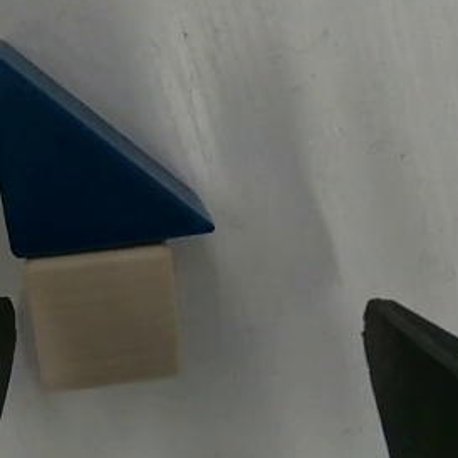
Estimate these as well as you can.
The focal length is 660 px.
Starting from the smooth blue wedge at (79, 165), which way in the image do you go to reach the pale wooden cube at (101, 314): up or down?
Down.
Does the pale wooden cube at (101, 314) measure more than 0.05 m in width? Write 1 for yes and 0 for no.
0
